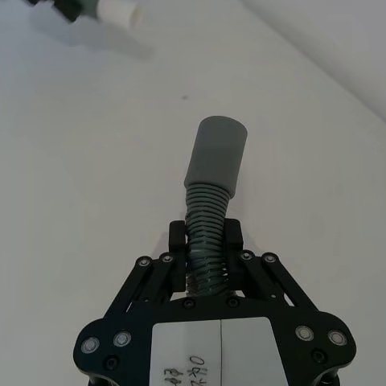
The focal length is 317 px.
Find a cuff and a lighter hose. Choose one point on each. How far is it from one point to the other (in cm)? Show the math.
Cuff: at (215, 156), depth ≈ 16.9 cm
Lighter hose: at (205, 210), depth ≈ 16.2 cm
Difference across the image ≈ 2.9 cm
Depth difference = 16.9 - 16.2 = 0.7 cm
Distance = sqrt(difference across the image^2 + depth difference^2) = sqrt(2.9^2 + 0.7^2) = 3.0 cm
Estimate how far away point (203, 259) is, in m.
0.153
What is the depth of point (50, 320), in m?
0.206
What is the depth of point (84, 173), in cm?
26.7
